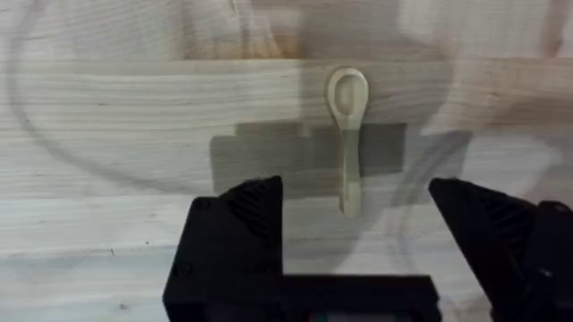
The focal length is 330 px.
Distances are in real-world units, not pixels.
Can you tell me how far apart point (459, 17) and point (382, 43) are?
0.048 m

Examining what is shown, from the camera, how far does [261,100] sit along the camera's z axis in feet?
0.678

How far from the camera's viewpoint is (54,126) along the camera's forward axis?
7.94 inches

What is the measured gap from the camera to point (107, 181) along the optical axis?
8.71 inches

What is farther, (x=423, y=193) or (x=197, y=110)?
(x=423, y=193)

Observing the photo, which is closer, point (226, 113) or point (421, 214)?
point (226, 113)

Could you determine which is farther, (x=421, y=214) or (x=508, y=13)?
(x=421, y=214)

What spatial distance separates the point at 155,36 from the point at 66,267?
0.191 metres

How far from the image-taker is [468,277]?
0.296 meters

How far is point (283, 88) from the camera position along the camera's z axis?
205mm

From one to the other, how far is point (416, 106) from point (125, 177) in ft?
0.663

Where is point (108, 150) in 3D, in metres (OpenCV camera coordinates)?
(-0.114, -0.009, 0.212)

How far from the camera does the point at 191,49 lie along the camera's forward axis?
18.9cm

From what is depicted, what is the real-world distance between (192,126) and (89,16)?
0.080 meters

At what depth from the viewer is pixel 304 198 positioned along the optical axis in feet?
0.794

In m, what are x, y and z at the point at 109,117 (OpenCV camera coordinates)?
(-0.108, -0.029, 0.202)

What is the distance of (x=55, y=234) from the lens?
9.31 inches

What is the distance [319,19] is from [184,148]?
117 millimetres

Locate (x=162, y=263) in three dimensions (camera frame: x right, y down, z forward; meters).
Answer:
(-0.096, 0.078, 0.258)

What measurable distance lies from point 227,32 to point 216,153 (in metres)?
0.077

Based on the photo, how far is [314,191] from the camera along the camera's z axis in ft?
0.789
